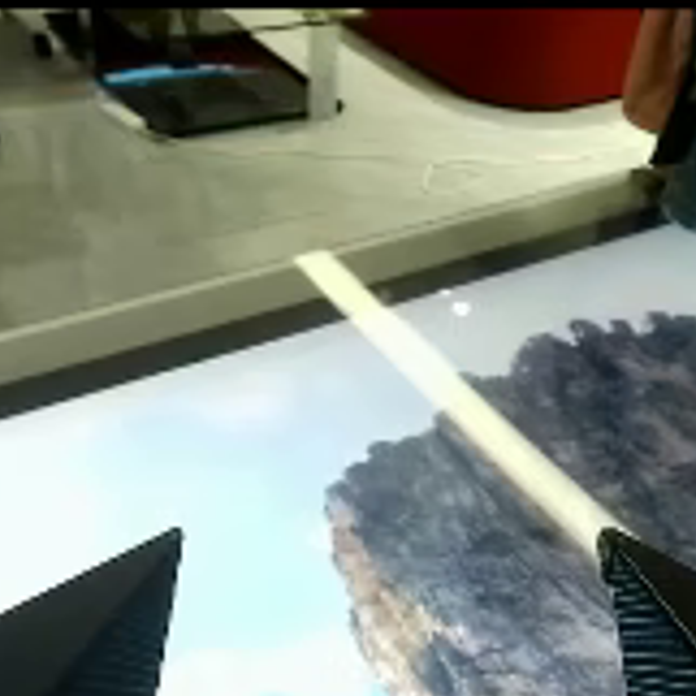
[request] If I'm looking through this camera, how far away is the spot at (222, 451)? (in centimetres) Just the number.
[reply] 81.6
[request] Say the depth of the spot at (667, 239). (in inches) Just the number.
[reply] 43.3
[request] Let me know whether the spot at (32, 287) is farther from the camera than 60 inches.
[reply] no
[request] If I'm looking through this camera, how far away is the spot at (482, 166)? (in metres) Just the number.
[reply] 1.239
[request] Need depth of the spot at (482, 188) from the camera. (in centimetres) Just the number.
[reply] 119.7
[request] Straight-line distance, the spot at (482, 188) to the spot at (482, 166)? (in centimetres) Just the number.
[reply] 5.3
